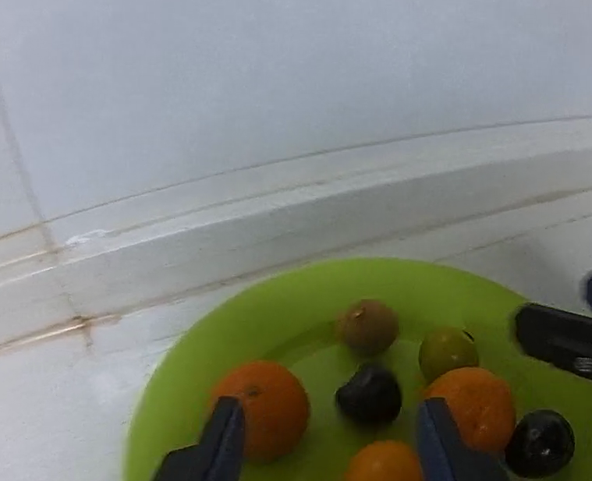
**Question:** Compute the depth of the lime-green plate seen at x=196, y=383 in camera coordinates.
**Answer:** about 20.3 centimetres

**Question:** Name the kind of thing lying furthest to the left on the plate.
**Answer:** A round orange fruit

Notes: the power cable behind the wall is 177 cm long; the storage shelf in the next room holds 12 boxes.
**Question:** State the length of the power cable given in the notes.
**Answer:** The power cable is 177 cm long.

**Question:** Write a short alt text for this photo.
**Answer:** Assorted fruit on a green plate

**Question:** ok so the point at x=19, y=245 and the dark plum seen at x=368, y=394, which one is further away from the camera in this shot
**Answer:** the point at x=19, y=245

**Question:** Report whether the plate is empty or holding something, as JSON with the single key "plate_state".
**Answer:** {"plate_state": "holding something"}

